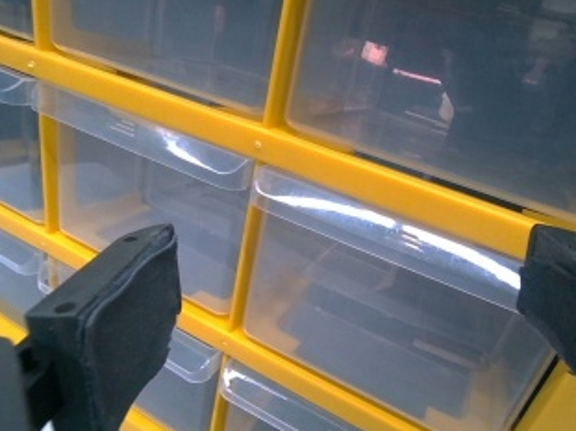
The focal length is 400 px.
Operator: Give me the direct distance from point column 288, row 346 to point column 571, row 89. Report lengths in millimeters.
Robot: Looks like 138mm.
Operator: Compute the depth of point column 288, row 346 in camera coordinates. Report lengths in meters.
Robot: About 0.173m.
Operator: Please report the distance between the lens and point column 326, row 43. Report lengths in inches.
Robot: The depth is 5.1in.
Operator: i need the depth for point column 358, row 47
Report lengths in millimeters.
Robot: Roughly 126mm.
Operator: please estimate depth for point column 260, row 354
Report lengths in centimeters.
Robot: The depth is 17.9cm.
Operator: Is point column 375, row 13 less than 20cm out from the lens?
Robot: Yep
